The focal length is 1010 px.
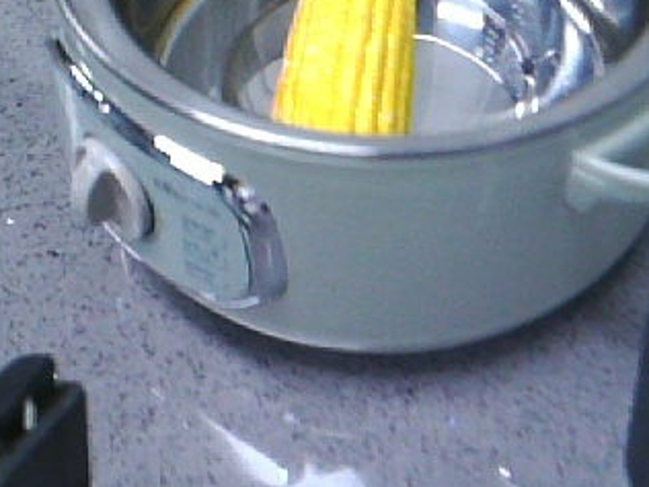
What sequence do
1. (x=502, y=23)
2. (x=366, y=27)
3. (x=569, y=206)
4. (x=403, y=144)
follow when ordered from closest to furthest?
(x=403, y=144), (x=569, y=206), (x=366, y=27), (x=502, y=23)

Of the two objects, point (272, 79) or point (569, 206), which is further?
point (272, 79)

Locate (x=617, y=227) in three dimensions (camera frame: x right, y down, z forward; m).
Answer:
(0.102, -0.006, 0.355)

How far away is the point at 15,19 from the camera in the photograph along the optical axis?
51.6 centimetres

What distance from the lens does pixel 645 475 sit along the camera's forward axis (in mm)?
114

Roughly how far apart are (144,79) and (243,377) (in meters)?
0.140

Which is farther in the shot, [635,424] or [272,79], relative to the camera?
[272,79]

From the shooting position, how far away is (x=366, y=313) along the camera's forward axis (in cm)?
34.4

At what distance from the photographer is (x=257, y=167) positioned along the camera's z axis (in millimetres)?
292

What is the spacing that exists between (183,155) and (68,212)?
0.156 m

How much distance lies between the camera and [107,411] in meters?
0.391

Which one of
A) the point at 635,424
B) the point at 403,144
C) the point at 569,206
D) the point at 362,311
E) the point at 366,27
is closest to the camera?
the point at 635,424

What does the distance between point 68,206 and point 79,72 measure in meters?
0.127

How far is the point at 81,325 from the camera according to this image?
41.3 centimetres

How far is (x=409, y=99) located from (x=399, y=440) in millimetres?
126

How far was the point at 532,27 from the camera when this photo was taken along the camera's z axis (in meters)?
0.428

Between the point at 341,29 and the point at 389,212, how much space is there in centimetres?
10.3

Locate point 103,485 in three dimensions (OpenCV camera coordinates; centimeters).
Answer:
(-7.9, 8.6, 37.5)

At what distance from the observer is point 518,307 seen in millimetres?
360

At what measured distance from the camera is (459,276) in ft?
1.086

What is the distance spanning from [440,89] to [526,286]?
0.121m

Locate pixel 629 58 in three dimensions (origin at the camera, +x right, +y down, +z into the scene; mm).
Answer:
(94, -57, 308)
